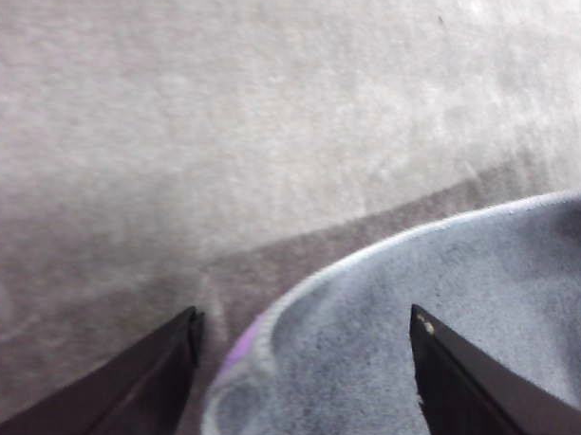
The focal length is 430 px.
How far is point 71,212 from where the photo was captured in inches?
4.45

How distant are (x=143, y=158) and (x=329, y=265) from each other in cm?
7.3

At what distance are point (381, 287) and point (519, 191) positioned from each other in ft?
0.41

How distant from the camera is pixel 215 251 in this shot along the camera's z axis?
0.13 metres

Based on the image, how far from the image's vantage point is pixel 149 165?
4.96 inches

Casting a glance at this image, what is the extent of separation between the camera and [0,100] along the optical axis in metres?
0.11

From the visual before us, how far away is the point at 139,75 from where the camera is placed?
128 millimetres

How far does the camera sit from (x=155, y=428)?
0.10 meters

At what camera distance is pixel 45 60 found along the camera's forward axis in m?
0.11

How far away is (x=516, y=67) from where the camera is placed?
0.26m

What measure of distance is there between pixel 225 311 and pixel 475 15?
8.43 inches

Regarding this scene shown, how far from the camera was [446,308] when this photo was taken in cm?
18.7

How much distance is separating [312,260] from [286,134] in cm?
4.6

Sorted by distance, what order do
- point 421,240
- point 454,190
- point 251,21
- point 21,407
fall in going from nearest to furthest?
1. point 21,407
2. point 251,21
3. point 421,240
4. point 454,190

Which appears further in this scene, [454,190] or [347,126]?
[454,190]

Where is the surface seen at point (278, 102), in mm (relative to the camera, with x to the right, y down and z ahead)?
(-4, -41, 154)

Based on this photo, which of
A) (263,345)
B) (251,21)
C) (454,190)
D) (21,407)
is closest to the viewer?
(21,407)

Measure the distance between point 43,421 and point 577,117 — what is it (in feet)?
1.14

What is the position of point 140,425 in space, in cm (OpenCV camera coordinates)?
(-3.0, 4.2, 8.8)

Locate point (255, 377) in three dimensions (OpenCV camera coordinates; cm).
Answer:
(-1.0, 4.8, 13.0)

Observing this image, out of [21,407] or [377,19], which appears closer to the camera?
[21,407]

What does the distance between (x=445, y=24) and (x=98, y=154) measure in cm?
18.5

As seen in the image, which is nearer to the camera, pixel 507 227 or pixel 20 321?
pixel 20 321
